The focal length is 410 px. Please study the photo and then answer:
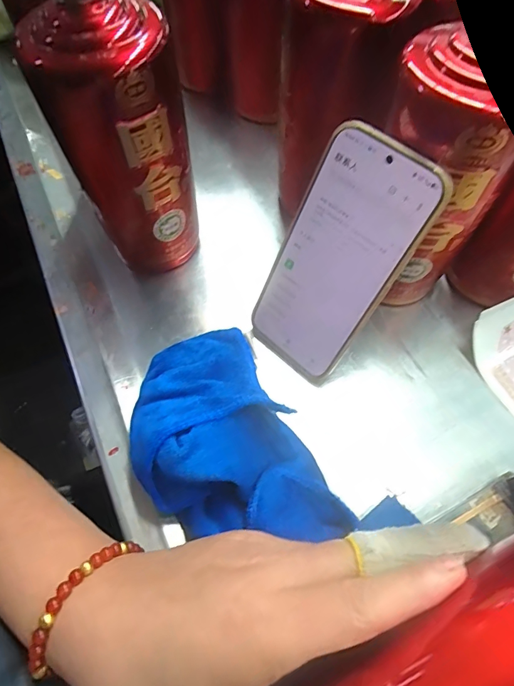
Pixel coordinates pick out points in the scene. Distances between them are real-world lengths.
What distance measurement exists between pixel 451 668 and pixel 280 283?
0.220m

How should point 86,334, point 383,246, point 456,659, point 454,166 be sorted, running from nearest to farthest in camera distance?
point 456,659
point 454,166
point 383,246
point 86,334

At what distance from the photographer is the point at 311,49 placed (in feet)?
0.852

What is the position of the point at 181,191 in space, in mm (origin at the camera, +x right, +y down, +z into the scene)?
(-54, -107, 292)

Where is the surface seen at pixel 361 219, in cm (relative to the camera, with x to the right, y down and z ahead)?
(6.1, -7.2, 24.0)

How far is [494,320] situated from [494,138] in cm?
14.6

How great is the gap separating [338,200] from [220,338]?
0.127m

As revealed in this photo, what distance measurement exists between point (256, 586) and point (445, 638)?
7.5cm

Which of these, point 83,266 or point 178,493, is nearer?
point 178,493

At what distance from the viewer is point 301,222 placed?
0.264 m

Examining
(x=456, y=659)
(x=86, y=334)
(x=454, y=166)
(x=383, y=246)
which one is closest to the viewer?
(x=456, y=659)

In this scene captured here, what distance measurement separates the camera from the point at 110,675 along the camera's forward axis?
156 mm

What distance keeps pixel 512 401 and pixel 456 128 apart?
199 mm

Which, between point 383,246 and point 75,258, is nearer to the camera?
point 383,246

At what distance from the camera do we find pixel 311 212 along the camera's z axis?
256mm

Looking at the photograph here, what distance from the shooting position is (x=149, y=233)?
307mm

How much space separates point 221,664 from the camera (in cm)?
15.0

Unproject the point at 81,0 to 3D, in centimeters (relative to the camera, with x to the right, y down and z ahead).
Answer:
(-8.3, -16.1, 19.4)

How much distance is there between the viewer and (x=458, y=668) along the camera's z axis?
0.497ft

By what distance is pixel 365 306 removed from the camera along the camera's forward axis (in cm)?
25.7

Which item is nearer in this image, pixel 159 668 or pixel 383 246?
pixel 159 668

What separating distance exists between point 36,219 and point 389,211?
1.035 ft

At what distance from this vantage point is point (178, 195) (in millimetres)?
291
